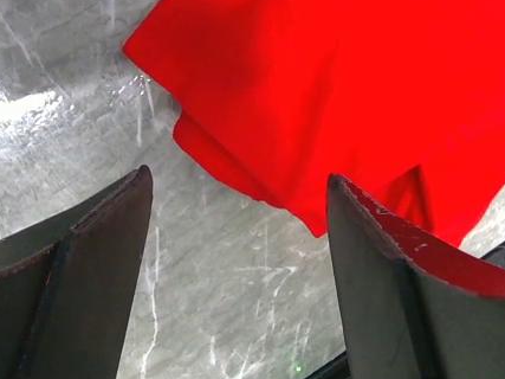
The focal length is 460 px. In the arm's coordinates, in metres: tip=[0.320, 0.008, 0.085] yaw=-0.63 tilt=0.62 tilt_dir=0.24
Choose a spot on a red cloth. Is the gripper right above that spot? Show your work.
Red cloth: pixel (377, 26)
Spot straight below the gripper: (183, 114)
Offset right in the image ≈ 0.088 m
Offset up in the image ≈ 0.033 m
Image right, in the arm's axes = (cos(yaw), sin(yaw)) = (cos(-0.63), sin(-0.63)) = (0.808, -0.589)
Image up, in the arm's axes = (-sin(yaw), cos(yaw)) = (0.589, 0.808)
Move = offset right × image right + offset up × image up = 0.088 × (0.808, -0.589) + 0.033 × (0.589, 0.808) = (0.091, -0.025) m
Goal = tip + move = (0.320, 0.008) + (0.091, -0.025) = (0.411, -0.017) m
Length of the move = √(0.091² + (-0.025)²) = 0.094 m
Lined up (within 0.02 m)? 0.094 ≥ 0.02, so no
